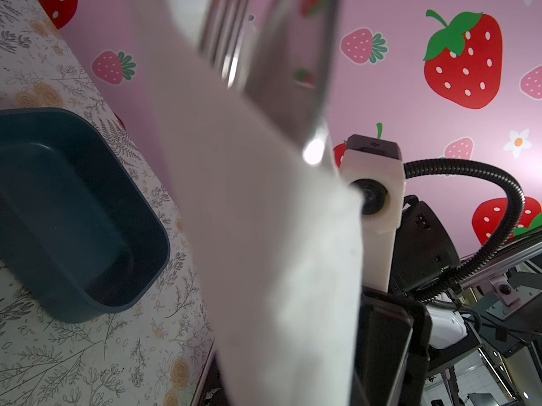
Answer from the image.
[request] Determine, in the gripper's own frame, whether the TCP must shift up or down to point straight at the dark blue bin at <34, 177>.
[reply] Down
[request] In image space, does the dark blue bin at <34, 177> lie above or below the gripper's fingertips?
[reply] Above
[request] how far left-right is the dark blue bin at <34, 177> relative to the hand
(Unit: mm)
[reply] 348 mm to the left
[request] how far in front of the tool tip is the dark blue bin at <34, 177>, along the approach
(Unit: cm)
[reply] Approximately 26 cm
